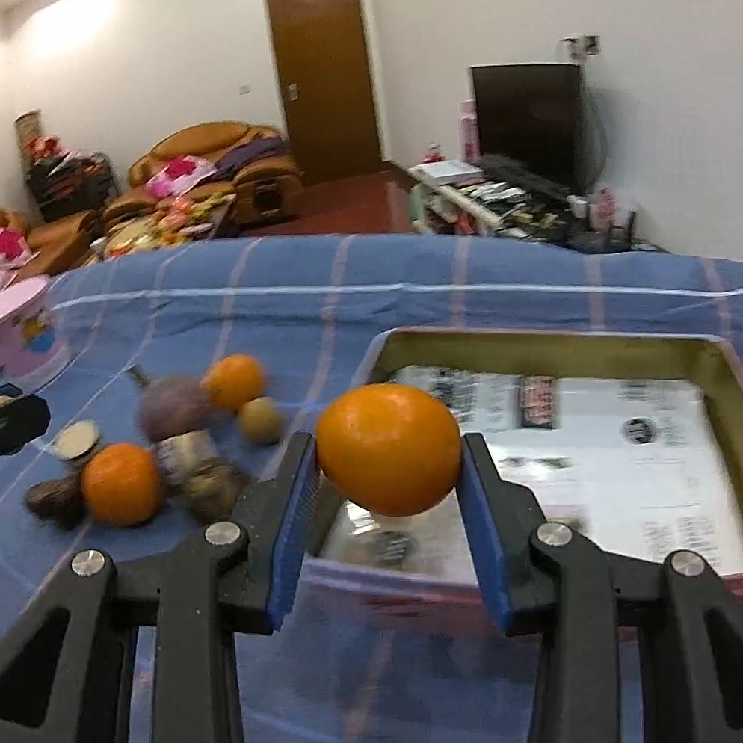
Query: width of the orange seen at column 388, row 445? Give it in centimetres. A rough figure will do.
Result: Around 4 cm.
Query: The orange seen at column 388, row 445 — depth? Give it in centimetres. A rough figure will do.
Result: Around 10 cm.
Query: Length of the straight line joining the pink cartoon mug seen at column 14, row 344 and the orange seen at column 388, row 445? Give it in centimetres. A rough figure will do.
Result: Around 40 cm.
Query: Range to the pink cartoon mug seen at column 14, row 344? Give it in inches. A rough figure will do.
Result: Around 12 in.
